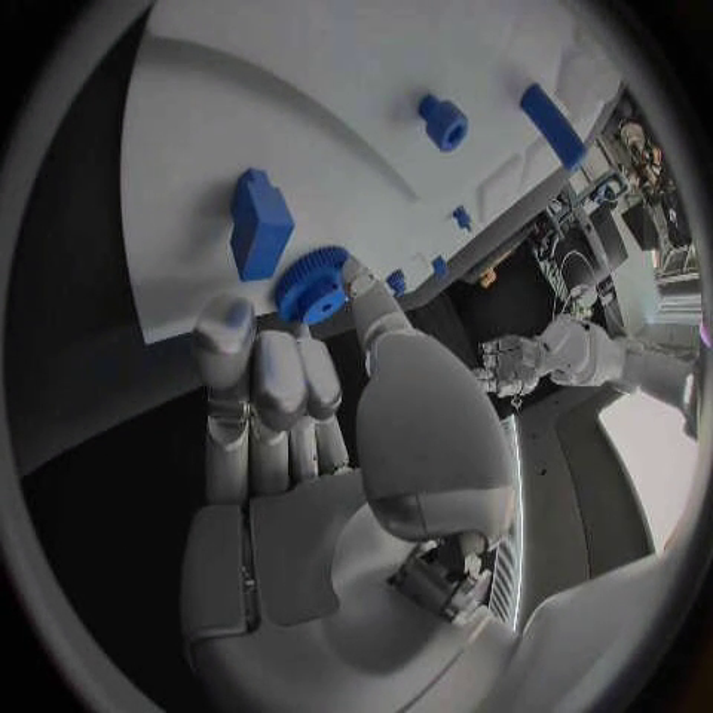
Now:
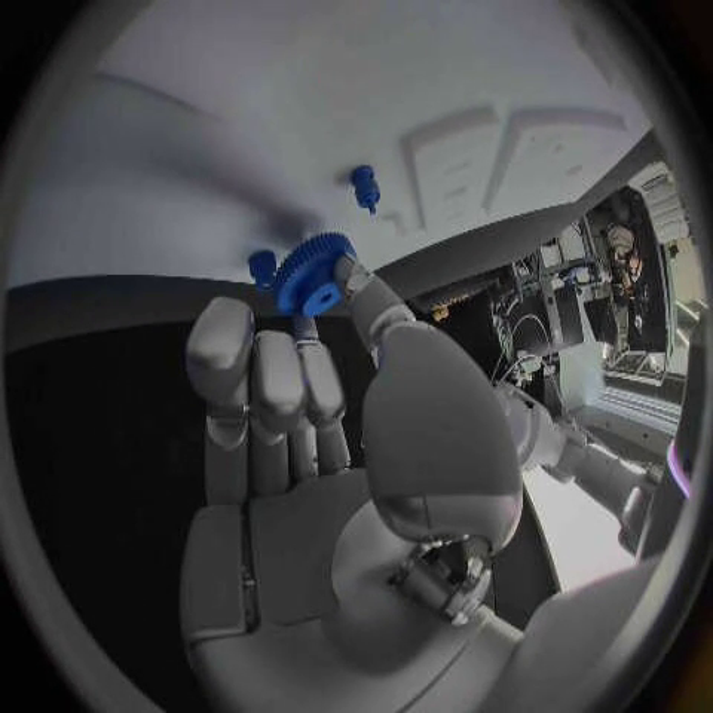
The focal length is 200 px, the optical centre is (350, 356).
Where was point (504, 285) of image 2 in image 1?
[542, 229]
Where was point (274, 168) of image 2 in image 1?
[423, 221]
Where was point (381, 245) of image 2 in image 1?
[456, 243]
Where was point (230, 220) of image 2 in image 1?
[392, 254]
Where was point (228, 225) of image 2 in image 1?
[389, 257]
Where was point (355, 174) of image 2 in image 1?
[456, 212]
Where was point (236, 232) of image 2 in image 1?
[390, 260]
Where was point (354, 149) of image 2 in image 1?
[457, 201]
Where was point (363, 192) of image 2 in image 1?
[463, 222]
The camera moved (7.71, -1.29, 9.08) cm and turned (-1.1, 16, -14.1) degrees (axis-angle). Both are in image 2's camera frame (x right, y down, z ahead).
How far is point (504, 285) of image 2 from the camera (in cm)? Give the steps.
Same point in image 1: (542, 229)
Lens distortion: too large to triangulate
Estimated depth ≈ 109.2 cm
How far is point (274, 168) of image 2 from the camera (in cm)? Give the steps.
Same point in image 1: (423, 221)
Lens distortion: too large to triangulate
Estimated depth ≈ 7.5 cm
